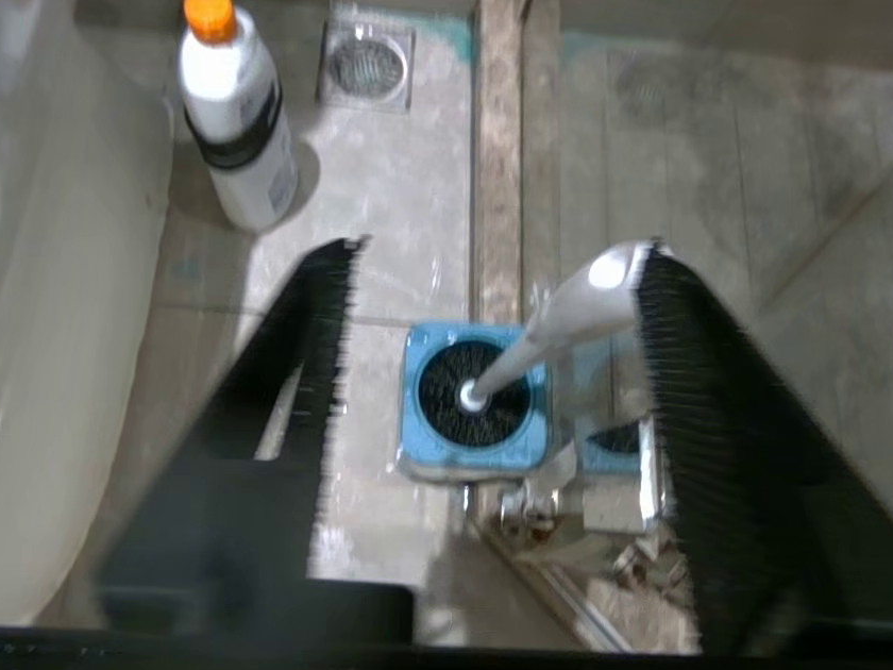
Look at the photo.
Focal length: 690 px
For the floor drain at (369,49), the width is 10 centimetres.
